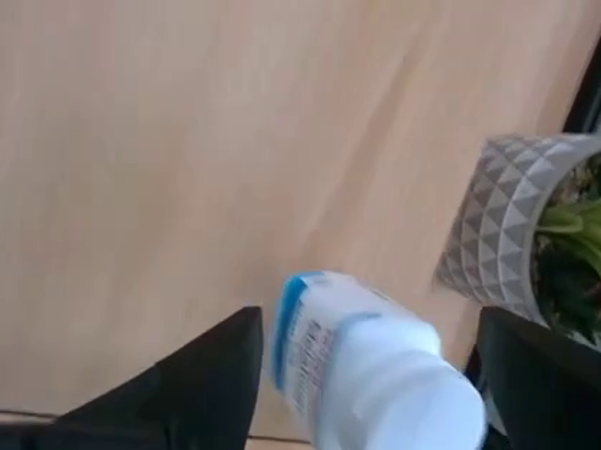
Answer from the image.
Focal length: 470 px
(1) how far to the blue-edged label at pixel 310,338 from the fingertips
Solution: 40 mm
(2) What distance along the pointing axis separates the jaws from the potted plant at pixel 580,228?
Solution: 147 mm
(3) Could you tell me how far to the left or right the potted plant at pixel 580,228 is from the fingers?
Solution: 130 mm right
